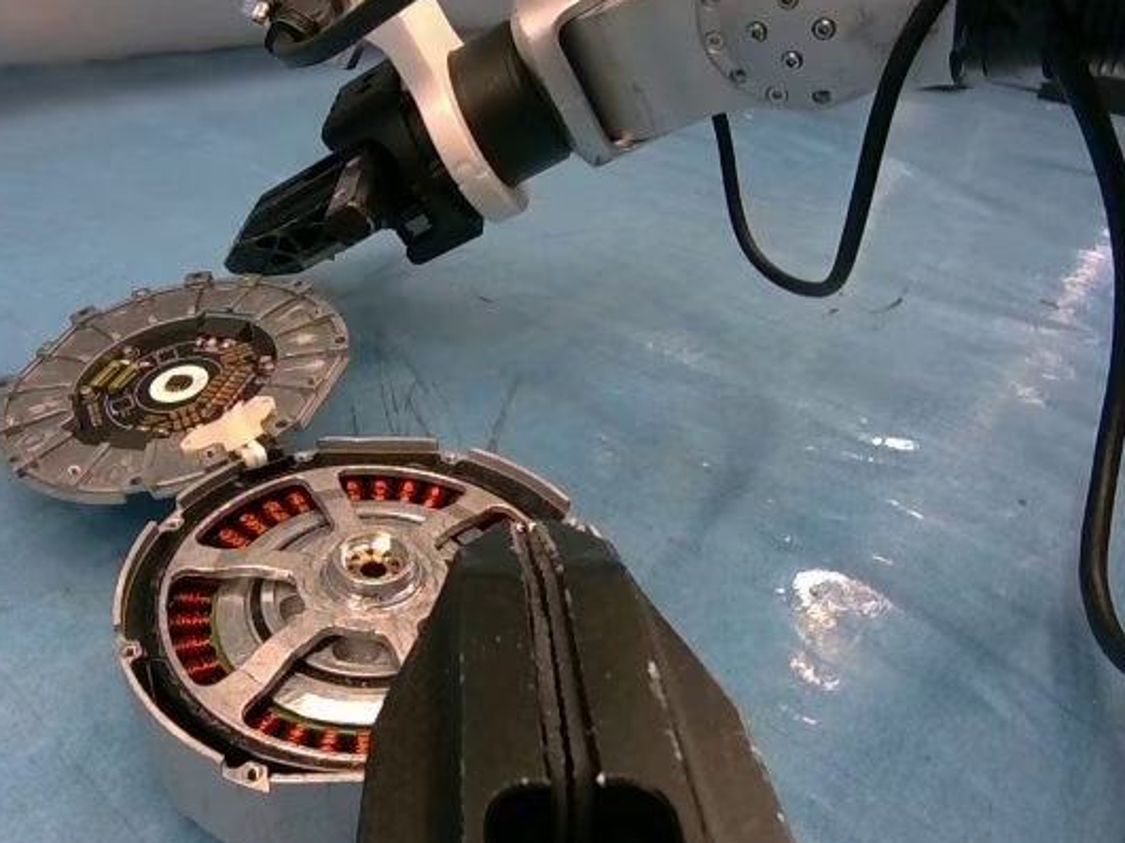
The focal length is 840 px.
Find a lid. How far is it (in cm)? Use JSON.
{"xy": [170, 382], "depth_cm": 21.5}
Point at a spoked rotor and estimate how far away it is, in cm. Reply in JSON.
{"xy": [376, 555], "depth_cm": 16.3}
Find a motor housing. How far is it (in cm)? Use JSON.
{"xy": [221, 788], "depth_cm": 13.3}
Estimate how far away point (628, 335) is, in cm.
32.2
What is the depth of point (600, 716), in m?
0.066
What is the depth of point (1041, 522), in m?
0.251
